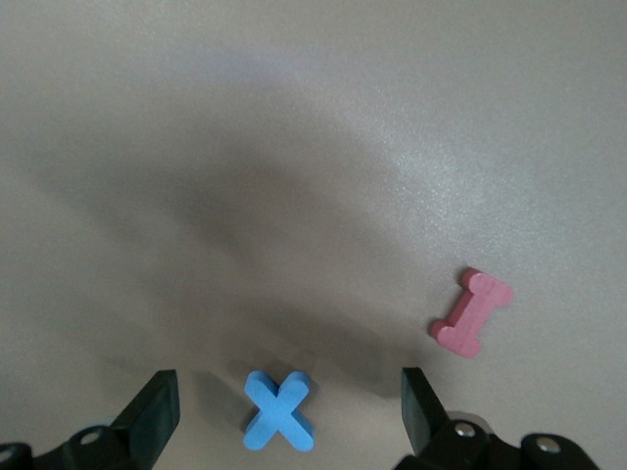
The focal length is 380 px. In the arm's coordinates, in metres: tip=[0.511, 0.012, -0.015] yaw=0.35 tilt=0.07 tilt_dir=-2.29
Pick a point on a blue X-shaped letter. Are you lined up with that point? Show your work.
Blue X-shaped letter: pixel (277, 401)
Spot straight below the gripper: (290, 374)
Error right in the picture ≈ -0.003 m
Error up in the picture ≈ -0.003 m
Picture right, in the arm's axes = (cos(yaw), sin(yaw)) = (cos(0.35), sin(0.35)) = (0.939, 0.343)
Picture up, in the arm's axes = (-sin(yaw), cos(yaw)) = (-0.343, 0.939)
Move = error right × picture right + error up × picture up = -0.003 × (0.939, 0.343) + (-0.003) × (-0.343, 0.939) = (-0.002, -0.004) m
New position = tip + move = (0.511, 0.012) + (-0.002, -0.004) = (0.509, 0.008) m
Distance to move = √((-0.002)² + (-0.004)²) = 0.004 m
Lined up (within 0.02 m)? 0.004 < 0.02, so yes
